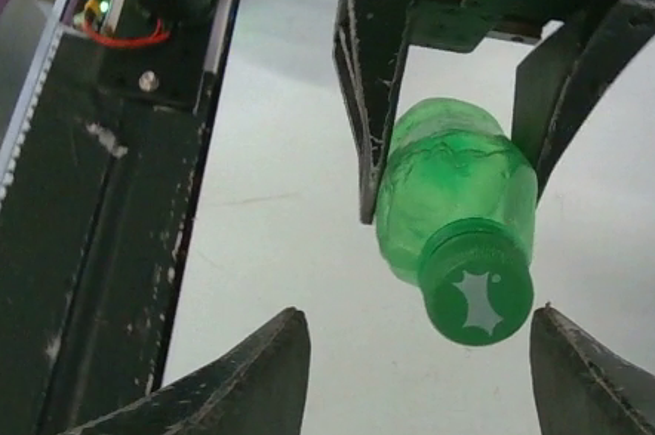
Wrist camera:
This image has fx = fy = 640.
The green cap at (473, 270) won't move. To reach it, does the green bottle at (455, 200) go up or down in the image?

Down.

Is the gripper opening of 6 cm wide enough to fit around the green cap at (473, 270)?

Yes.

